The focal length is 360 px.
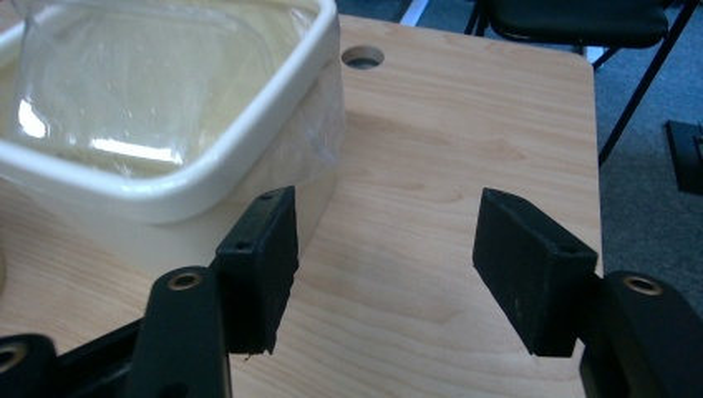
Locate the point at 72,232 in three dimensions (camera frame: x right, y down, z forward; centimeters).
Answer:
(-22.5, 2.8, 28.9)

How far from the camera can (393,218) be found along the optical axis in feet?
0.94

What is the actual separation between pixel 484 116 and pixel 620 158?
1.06 m

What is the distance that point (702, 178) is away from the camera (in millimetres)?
1050

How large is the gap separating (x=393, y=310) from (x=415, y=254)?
4.6cm

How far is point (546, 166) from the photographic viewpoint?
0.32 metres

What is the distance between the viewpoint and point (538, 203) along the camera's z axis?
292 millimetres

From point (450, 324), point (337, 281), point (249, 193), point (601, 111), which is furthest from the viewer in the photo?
point (601, 111)

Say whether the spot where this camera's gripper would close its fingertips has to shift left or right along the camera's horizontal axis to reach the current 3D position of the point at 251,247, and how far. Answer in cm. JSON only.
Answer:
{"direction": "left", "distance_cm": 2.8}

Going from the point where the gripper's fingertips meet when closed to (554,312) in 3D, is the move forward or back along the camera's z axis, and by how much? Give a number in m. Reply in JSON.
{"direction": "back", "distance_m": 0.040}

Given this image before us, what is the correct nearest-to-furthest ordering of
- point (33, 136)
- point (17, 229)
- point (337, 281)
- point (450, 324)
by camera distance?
point (33, 136), point (450, 324), point (337, 281), point (17, 229)

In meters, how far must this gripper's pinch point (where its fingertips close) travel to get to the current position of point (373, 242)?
0.17

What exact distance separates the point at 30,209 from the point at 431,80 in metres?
0.39

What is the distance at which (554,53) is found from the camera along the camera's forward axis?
41.5 cm

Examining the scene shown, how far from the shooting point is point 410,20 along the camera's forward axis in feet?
5.25

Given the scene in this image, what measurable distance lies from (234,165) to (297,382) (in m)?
0.15

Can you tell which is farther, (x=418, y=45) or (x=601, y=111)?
(x=601, y=111)

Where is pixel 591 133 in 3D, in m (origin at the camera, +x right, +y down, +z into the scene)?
(0.227, -0.062, 0.339)

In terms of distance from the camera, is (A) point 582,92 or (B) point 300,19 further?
(A) point 582,92

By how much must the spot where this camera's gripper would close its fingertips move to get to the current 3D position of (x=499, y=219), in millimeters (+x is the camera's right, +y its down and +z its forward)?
(28, -1, -22)

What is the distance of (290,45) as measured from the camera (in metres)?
0.23

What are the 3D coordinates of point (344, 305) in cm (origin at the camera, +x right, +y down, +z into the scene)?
(-0.5, 7.3, 24.7)

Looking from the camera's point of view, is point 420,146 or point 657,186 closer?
point 420,146

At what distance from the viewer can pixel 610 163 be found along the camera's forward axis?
1118 mm

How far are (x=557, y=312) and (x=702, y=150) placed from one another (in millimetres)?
1486

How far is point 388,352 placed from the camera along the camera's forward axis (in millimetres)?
228

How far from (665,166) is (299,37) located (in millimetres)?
1335
